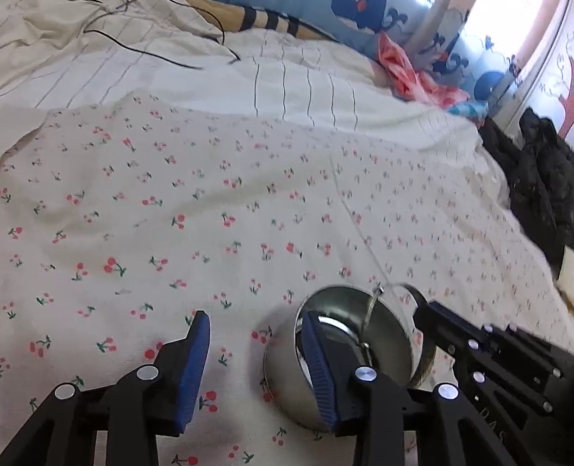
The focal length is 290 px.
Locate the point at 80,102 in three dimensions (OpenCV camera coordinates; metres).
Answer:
(-0.276, -0.187, 0.287)

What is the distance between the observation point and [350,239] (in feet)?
0.98

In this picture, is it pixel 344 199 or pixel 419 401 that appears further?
pixel 344 199

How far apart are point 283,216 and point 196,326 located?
191 millimetres

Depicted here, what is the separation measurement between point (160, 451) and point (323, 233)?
24.0cm

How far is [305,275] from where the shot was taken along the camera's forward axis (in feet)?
0.82

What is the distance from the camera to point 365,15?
0.76 meters

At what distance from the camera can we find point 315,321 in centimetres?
11.2

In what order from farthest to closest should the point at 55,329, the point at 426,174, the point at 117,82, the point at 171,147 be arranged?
the point at 426,174 → the point at 117,82 → the point at 171,147 → the point at 55,329

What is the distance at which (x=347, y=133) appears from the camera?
45.1cm

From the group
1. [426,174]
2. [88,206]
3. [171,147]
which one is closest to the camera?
[88,206]

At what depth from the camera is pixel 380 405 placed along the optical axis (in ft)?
0.21

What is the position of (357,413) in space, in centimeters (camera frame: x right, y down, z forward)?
(2.1, 4.8, 6.5)

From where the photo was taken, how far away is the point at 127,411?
0.05m

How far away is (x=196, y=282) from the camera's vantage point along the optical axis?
0.20 metres

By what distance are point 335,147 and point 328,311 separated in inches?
10.00

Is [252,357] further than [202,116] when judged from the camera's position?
No

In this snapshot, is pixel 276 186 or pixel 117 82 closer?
pixel 276 186

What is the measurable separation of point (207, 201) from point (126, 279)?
104 millimetres

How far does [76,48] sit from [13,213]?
17.62 inches

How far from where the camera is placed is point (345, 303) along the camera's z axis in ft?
0.68

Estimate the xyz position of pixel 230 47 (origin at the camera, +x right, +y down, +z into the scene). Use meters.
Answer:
(-0.126, -0.464, 0.594)

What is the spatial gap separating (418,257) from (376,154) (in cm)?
19.2
